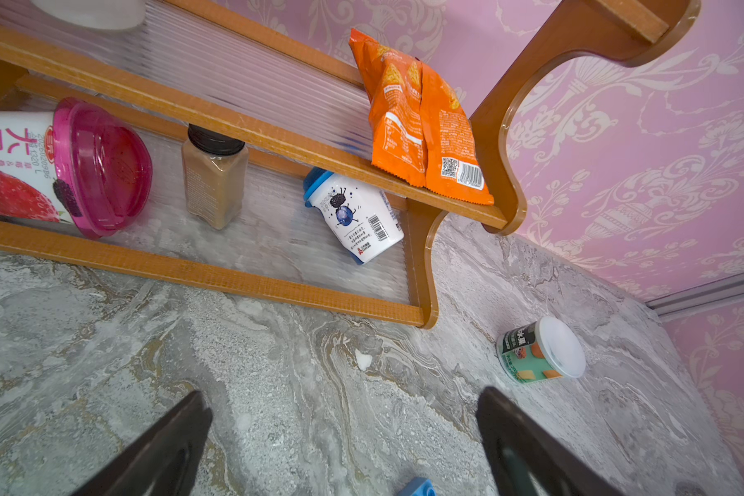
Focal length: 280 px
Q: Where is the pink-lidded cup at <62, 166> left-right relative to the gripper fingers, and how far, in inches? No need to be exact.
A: left 8
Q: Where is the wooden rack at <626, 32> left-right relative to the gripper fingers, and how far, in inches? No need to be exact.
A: right 7
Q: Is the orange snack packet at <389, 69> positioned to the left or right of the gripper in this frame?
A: right
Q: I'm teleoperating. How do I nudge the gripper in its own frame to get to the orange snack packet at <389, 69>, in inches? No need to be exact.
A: right 1, up 4, forward 7
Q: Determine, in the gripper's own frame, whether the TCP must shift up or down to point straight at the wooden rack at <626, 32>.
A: up
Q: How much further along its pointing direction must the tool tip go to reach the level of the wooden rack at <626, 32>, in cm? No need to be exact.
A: 15
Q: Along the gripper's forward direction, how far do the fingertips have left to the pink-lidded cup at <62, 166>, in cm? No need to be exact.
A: 13
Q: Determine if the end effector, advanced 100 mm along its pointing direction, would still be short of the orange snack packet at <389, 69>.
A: yes
